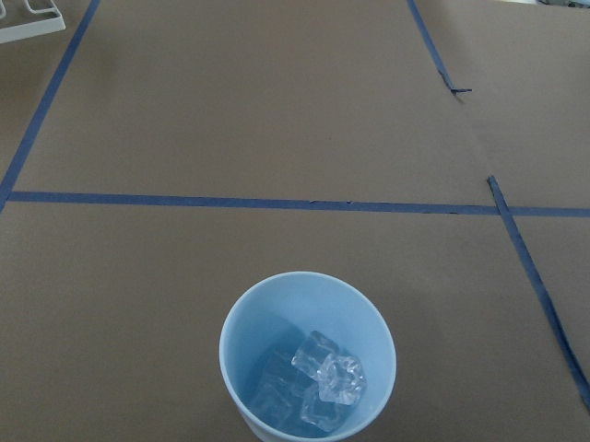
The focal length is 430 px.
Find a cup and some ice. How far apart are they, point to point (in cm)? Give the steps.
Cup: pixel (291, 304), depth ~ 22.6 cm
Ice: pixel (316, 347), depth ~ 23.6 cm
Difference in the image plane ~ 2.9 cm
Depth difference = 23.6 - 22.6 = 1.0 cm
Straight-line distance = sqrt(difference in the image plane**2 + depth difference**2) = sqrt(2.9**2 + 1.0**2) = 3.1 cm
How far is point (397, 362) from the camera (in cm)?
27.6
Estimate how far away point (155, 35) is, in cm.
46.6
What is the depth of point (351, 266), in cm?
31.6
